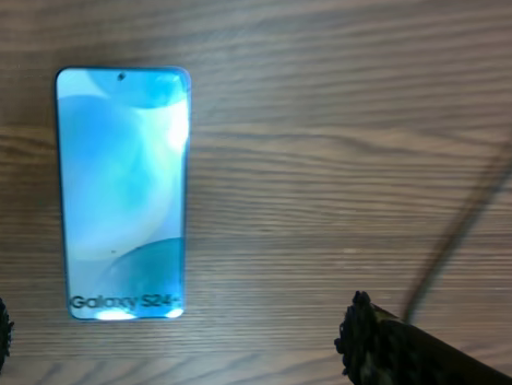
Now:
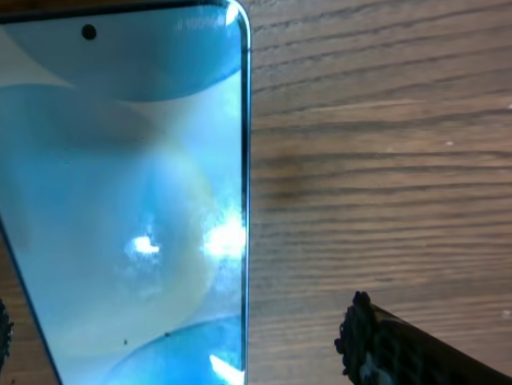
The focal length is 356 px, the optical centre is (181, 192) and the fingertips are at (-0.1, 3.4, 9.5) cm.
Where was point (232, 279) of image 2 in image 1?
[176, 217]
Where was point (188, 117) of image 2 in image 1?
[160, 118]
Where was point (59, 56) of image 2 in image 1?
[108, 84]
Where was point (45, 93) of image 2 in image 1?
[97, 100]
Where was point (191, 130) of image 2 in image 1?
[161, 125]
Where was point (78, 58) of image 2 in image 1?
[114, 87]
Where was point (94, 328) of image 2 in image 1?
[96, 239]
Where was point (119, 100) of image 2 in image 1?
[131, 106]
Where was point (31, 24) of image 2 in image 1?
[98, 70]
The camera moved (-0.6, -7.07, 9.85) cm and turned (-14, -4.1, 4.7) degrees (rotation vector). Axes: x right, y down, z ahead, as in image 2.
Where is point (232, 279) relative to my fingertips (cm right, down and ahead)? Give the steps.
In image 1: (176, 217)
Lens distortion: small
Corrected for the turn = (176, 217) rotated by (14, 4.1, -4.7) degrees = (200, 129)
Shift in y = 129 − 279 = -150 px
Pixels from centre = 129 − 192 = -63 px
Depth = (focal length × move down − pixels from centre × move ahead) ÷ shift = (356 × (-7.07) − (-63) × 9.85) ÷ (-150) = (-2516.92 − (-620.55)) ÷ (-150) = -1896.37 ÷ (-150) = 12.6 cm
Right of the camera = (x − centre x) × depth ÷ focal length = (232 − 181) × 12.6 ÷ 356 = 1.8 cm
Down from the camera = (y − centre y) × depth ÷ focal length = (279 − 192) × 12.6 ÷ 356 = 3.1 cm
Offset = (right, down, depth) − fingertips = (1.8, 3.1, 12.6) − (-0.1, 3.4, 9.5) = (1.9, -0.3, 3.1) cm
Is that point where the fingertips would close? no
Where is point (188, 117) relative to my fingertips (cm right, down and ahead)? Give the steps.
In image 1: (160, 118)
Lens distortion: small
Corrected for the turn = (160, 118) rotated by (14, 4.1, -4.7) degrees = (175, 22)
Shift in y = 22 − 117 = -95 px
Pixels from centre = 22 − 192 = -170 px
Depth = (focal length × move down − pixels from centre × move ahead) ÷ shift = (356 × (-7.07) − (-170) × 9.85) ÷ (-95) = (-2516.92 − (-1674.5)) ÷ (-95) = -842.42 ÷ (-95) = 8.9 cm
Right of the camera = (x − centre x) × depth ÷ focal length = (188 − 181) × 8.9 ÷ 356 = 0.2 cm
Down from the camera = (y − centre y) × depth ÷ focal length = (117 − 192) × 8.9 ÷ 356 = -1.9 cm
Offset = (right, down, depth) − fingertips = (0.2, -1.9, 8.9) − (-0.1, 3.4, 9.5) = (0.3, -5.3, -0.6) cm
Is that point where the fingertips would close? no
